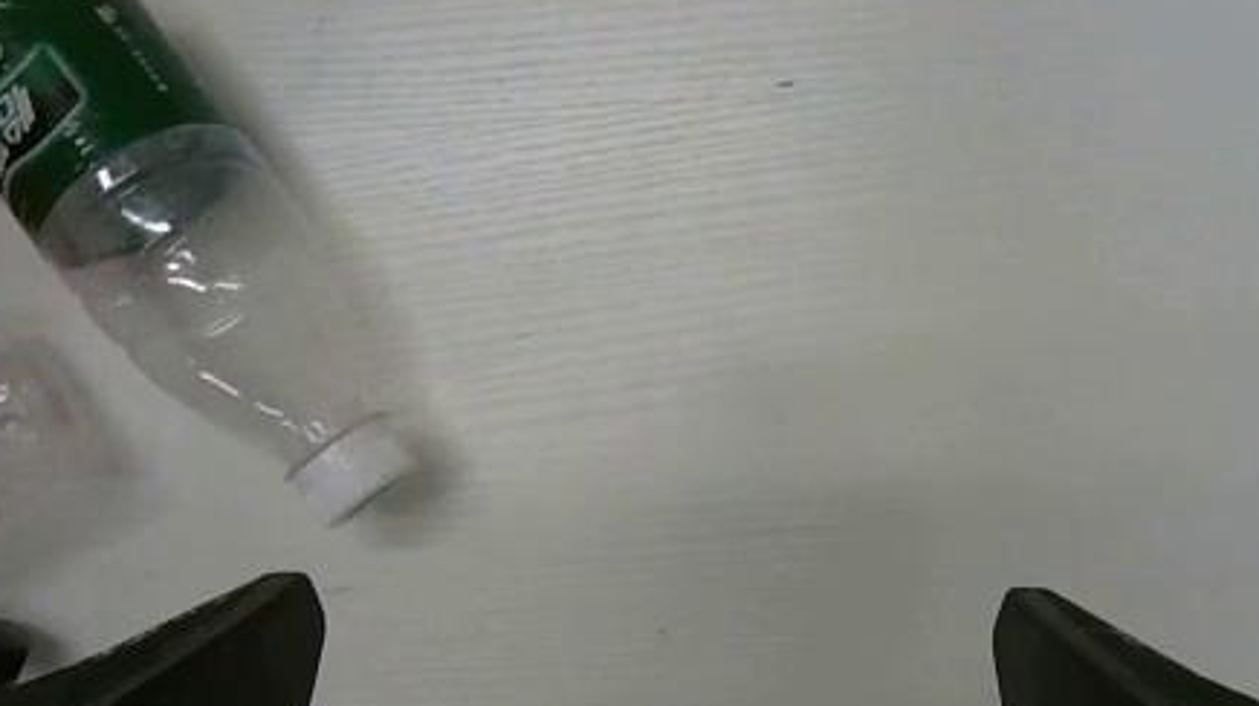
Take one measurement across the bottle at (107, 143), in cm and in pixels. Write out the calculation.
Actual size ≈ 6.0 cm
Endpoints: (15, 212), (197, 78)
Size in pixels = √((197 − 15)² + (212 − 78)²) = 226 px
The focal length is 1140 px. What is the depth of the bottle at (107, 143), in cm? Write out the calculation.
Depth = focal length × actual size ÷ size in pixels = 1140 × 6.0 ÷ 226 = 30.3 cm
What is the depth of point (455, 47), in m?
0.347
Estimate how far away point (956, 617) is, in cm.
35.1
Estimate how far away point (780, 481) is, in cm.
35.1
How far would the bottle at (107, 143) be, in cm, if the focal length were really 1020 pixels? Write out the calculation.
Depth = focal length × actual size ÷ size in pixels = 1020 × 6.0 ÷ 226 = 27.1 cm
